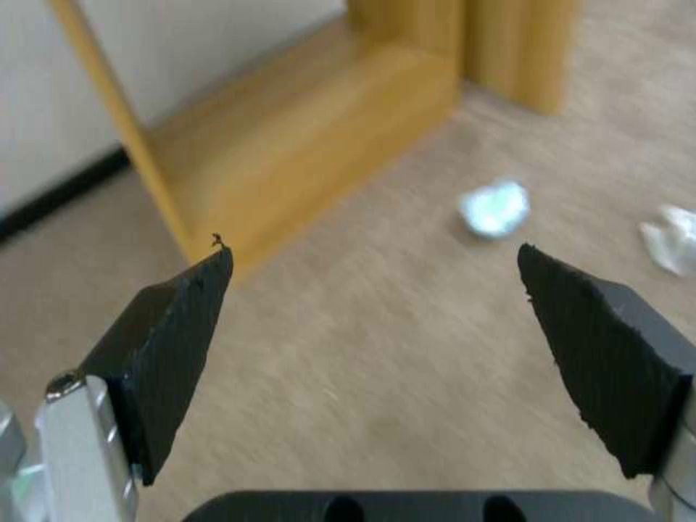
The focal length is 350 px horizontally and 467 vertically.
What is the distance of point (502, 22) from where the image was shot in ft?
2.320

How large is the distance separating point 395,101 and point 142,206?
0.601 meters

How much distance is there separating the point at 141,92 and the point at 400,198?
2.331 ft

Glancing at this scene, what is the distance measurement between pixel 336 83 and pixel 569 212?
19.24 inches

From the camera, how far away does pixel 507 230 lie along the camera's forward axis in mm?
569

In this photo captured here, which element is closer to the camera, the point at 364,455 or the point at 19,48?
the point at 364,455

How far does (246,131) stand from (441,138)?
401 mm

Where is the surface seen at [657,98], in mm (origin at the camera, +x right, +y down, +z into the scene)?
(585, -231, 672)

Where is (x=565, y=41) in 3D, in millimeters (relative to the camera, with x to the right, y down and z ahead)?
(387, -295, 633)

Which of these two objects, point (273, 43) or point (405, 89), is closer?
point (405, 89)

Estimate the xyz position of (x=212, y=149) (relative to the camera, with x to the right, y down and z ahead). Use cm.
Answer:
(-27.9, -16.5, 70.3)

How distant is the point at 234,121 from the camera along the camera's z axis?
0.751 meters

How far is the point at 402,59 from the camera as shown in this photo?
2.521ft

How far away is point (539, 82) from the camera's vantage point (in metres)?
0.693

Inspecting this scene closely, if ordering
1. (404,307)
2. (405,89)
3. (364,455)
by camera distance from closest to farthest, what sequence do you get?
(364,455) → (404,307) → (405,89)

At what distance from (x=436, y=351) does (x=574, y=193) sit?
327 millimetres

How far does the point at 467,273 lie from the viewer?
1.765 feet

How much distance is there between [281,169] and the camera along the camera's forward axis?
2.046 ft

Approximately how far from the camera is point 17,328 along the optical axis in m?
0.659

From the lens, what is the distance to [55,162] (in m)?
0.831

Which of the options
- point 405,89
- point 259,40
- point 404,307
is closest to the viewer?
point 404,307

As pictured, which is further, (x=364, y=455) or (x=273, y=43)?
(x=273, y=43)

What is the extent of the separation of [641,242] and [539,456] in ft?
1.002
